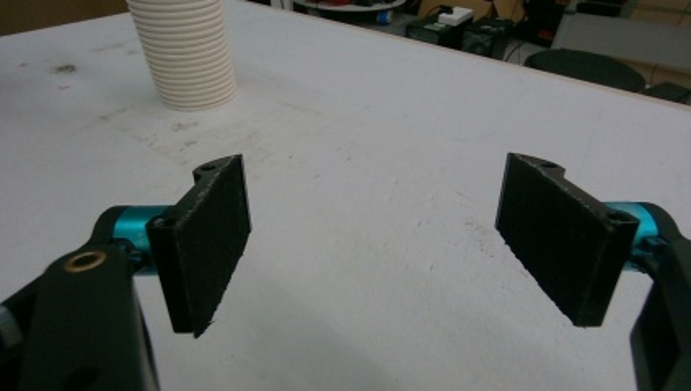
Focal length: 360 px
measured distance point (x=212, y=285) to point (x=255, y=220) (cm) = 13.6
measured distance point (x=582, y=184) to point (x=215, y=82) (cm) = 30.9
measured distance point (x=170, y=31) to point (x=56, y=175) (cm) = 13.7
